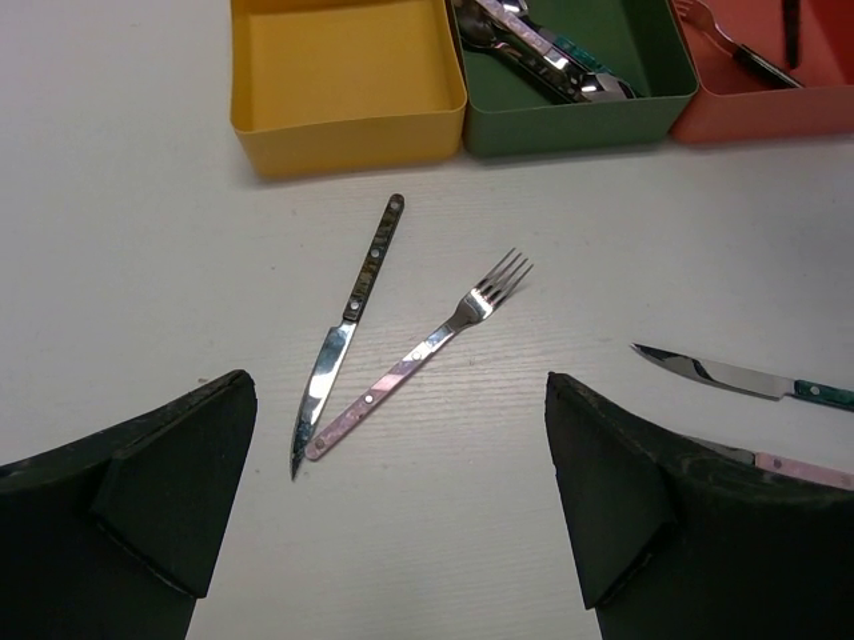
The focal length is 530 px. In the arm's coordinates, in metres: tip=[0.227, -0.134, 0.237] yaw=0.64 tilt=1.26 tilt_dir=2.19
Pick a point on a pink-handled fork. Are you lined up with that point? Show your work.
Pink-handled fork: pixel (420, 352)
Spot straight below the gripper: (398, 469)
Error right in the picture ~ 0.016 m
Error up in the picture ~ 0.084 m
Picture right, in the arm's axes = (cos(yaw), sin(yaw)) = (cos(0.64), sin(0.64)) = (0.802, 0.597)
Picture up, in the arm's axes = (-sin(yaw), cos(yaw)) = (-0.597, 0.802)
Move = error right * picture right + error up * picture up = 0.016 * (0.802, 0.597) + 0.084 * (-0.597, 0.802) = (-0.037, 0.077) m
New position = tip + move = (0.227, -0.134) + (-0.037, 0.077) = (0.190, -0.057) m
Distance to move = sqrt((-0.037)**2 + 0.077**2) = 0.085 m
Lined up (within 0.02 m)? 0.085 >= 0.02, so no
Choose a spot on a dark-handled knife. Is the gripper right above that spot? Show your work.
Dark-handled knife: pixel (350, 314)
Spot straight below the gripper: (398, 469)
Error right in the picture ~ -0.037 m
Error up in the picture ~ 0.112 m
Picture right, in the arm's axes = (cos(yaw), sin(yaw)) = (cos(0.64), sin(0.64)) = (0.802, 0.597)
Picture up, in the arm's axes = (-sin(yaw), cos(yaw)) = (-0.597, 0.802)
Move = error right * picture right + error up * picture up = -0.037 * (0.802, 0.597) + 0.112 * (-0.597, 0.802) = (-0.097, 0.068) m
New position = tip + move = (0.227, -0.134) + (-0.097, 0.068) = (0.130, -0.066) m
Distance to move = sqrt((-0.097)**2 + 0.068**2) = 0.118 m
Lined up (within 0.02 m)? 0.118 >= 0.02, so no
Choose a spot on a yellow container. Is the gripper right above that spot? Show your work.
Yellow container: pixel (348, 127)
Spot straight below the gripper: (398, 469)
Error right in the picture ~ -0.042 m
Error up in the picture ~ 0.247 m
Picture right, in the arm's axes = (cos(yaw), sin(yaw)) = (cos(0.64), sin(0.64)) = (0.802, 0.597)
Picture up, in the arm's axes = (-sin(yaw), cos(yaw)) = (-0.597, 0.802)
Move = error right * picture right + error up * picture up = -0.042 * (0.802, 0.597) + 0.247 * (-0.597, 0.802) = (-0.181, 0.173) m
New position = tip + move = (0.227, -0.134) + (-0.181, 0.173) = (0.046, 0.039) m
Distance to move = sqrt((-0.181)**2 + 0.173**2) = 0.250 m
Lined up (within 0.02 m)? 0.250 >= 0.02, so no
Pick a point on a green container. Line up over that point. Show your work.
Green container: pixel (574, 127)
Spot straight below the gripper: (398, 469)
Error right in the picture ~ 0.138 m
Error up in the picture ~ 0.265 m
Picture right, in the arm's axes = (cos(yaw), sin(yaw)) = (cos(0.64), sin(0.64)) = (0.802, 0.597)
Picture up, in the arm's axes = (-sin(yaw), cos(yaw)) = (-0.597, 0.802)
Move = error right * picture right + error up * picture up = 0.138 * (0.802, 0.597) + 0.265 * (-0.597, 0.802) = (-0.048, 0.295) m
New position = tip + move = (0.227, -0.134) + (-0.048, 0.295) = (0.179, 0.161) m
Distance to move = sqrt((-0.048)**2 + 0.295**2) = 0.299 m
Already lined up (within 0.02 m)? 0.299 >= 0.02, so no
